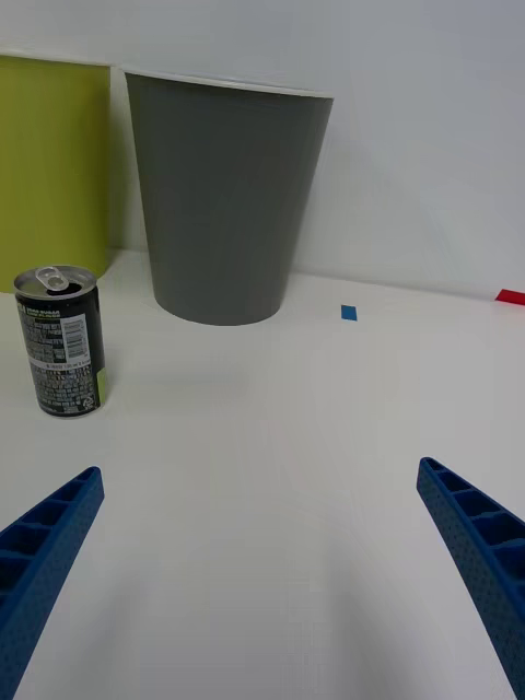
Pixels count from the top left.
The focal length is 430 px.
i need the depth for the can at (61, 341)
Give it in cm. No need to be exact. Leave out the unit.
29

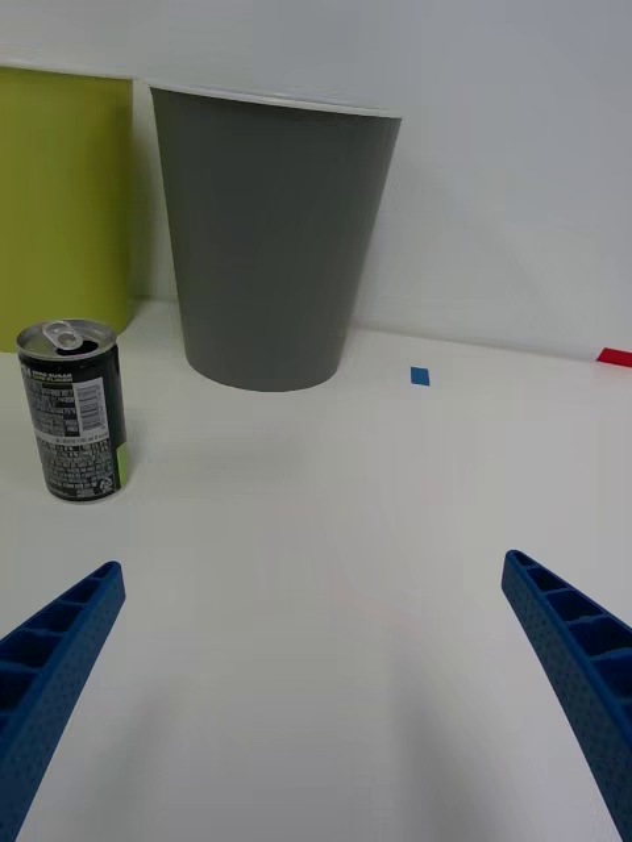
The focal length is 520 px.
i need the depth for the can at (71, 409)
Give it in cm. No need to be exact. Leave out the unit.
28

